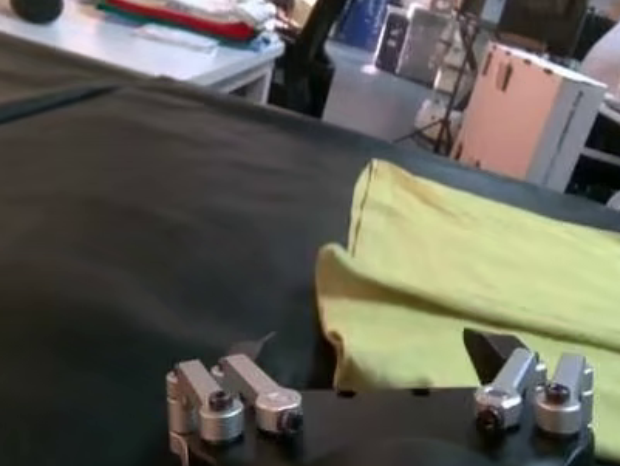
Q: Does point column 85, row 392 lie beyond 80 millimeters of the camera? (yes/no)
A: yes
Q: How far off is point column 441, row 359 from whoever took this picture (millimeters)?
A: 269
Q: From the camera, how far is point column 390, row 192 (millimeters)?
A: 453
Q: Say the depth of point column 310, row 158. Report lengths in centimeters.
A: 49.8
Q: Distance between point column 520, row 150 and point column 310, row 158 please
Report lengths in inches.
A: 36.7
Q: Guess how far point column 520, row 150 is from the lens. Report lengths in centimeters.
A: 124.8
